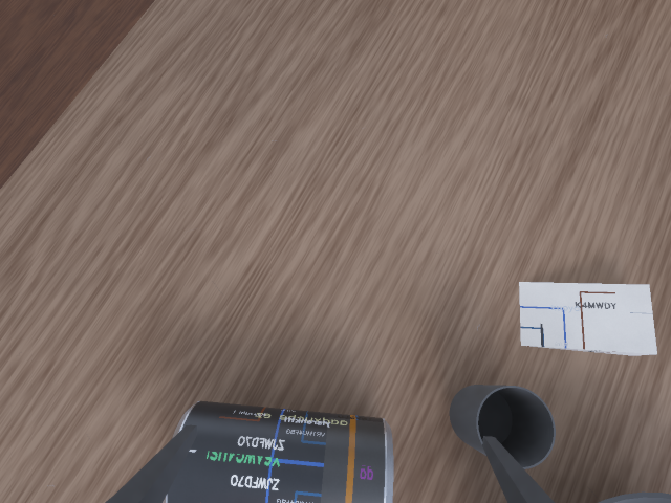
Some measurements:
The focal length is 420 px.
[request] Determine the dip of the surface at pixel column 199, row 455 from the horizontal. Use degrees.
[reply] 15°
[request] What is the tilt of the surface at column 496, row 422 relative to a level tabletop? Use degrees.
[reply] 0°
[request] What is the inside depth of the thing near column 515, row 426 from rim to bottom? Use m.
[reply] 0.055m
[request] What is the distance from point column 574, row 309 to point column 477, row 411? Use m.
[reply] 0.122m
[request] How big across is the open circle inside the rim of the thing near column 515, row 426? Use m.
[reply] 0.040m
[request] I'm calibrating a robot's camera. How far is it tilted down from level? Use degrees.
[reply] 74°
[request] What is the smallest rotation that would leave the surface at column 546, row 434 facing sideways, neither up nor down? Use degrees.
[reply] 1°
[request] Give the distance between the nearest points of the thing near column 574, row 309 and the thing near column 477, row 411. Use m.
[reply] 0.038m
